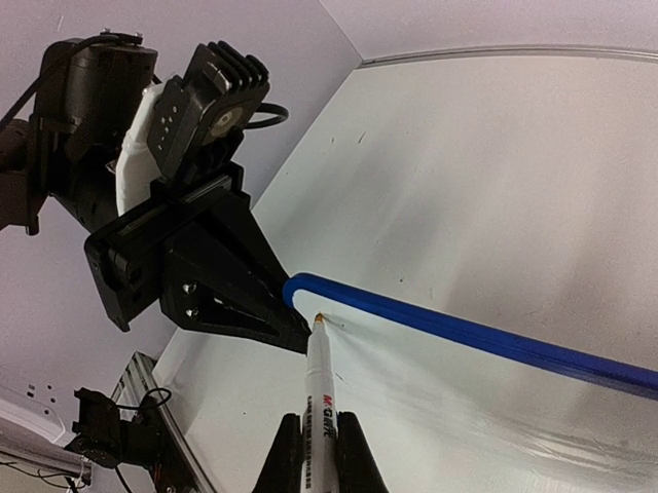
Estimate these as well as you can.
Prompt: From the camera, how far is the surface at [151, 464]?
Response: 0.392m

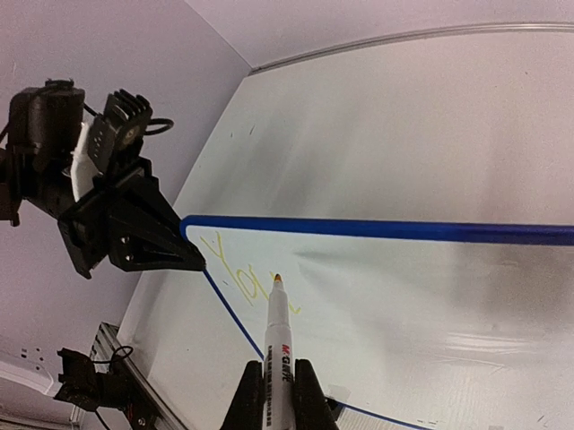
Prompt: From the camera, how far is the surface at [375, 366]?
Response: 0.182m

